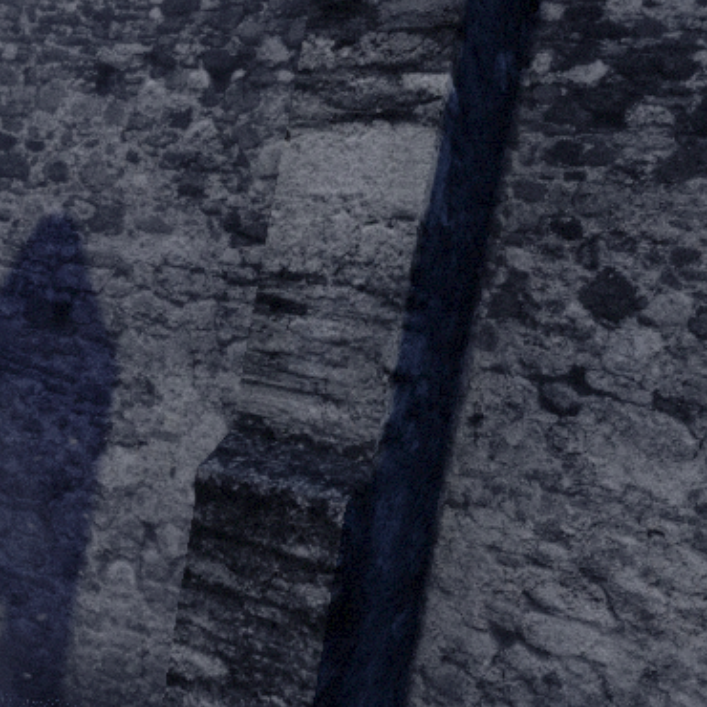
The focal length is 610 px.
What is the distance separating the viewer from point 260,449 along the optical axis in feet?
7.79

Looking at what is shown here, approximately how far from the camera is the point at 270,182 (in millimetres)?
3776

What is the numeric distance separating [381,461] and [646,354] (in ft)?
4.86

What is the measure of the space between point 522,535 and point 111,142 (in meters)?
3.58

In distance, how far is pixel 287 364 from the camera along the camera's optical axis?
2.41 meters

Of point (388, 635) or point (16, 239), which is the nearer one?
point (388, 635)

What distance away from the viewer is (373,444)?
2.24m

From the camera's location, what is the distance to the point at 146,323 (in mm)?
4078

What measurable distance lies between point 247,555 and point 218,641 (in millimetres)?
335

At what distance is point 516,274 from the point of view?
313cm

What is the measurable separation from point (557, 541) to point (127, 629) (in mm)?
2706

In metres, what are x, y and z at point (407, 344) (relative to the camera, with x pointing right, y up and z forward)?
(0.23, 0.03, 2.36)

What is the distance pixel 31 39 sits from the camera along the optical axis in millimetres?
4639

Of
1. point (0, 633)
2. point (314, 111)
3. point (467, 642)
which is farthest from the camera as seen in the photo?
point (0, 633)

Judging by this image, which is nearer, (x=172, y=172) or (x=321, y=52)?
(x=321, y=52)

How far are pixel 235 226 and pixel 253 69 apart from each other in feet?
3.19

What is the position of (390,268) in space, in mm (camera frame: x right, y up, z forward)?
(151, 312, 2256)

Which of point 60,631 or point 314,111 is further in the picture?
point 60,631

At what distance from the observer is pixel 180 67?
13.5 ft

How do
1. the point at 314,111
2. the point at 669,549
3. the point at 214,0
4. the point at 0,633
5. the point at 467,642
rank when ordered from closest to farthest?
1. the point at 314,111
2. the point at 669,549
3. the point at 467,642
4. the point at 214,0
5. the point at 0,633

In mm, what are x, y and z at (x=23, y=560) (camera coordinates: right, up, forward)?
(-2116, -1364, 4350)

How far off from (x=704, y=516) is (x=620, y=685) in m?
0.91

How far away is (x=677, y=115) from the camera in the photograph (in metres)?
2.85
